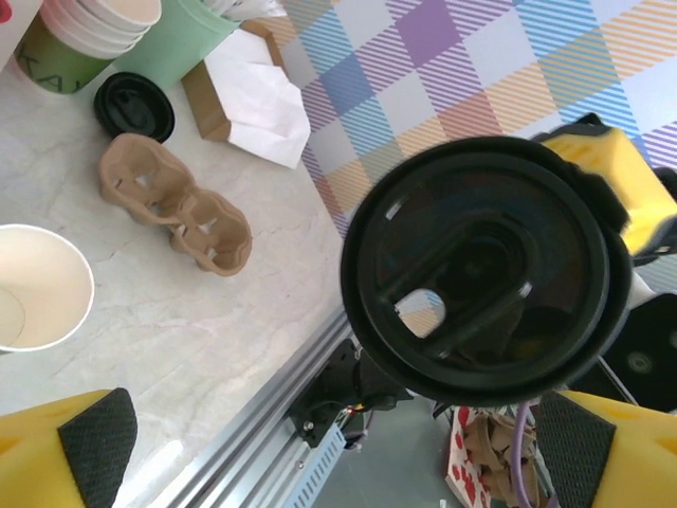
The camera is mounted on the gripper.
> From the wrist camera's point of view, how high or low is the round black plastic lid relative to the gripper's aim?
up: 0.8 cm
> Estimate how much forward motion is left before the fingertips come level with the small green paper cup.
22.9 cm
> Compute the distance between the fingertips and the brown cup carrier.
44.3 cm
